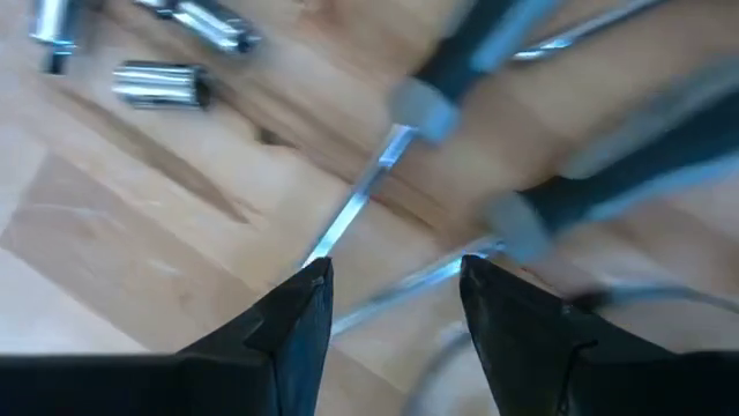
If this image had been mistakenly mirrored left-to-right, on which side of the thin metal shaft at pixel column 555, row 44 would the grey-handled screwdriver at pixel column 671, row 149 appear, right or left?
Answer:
Left.
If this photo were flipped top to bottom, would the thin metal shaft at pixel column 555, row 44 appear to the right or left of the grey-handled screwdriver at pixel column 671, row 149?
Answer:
Left.
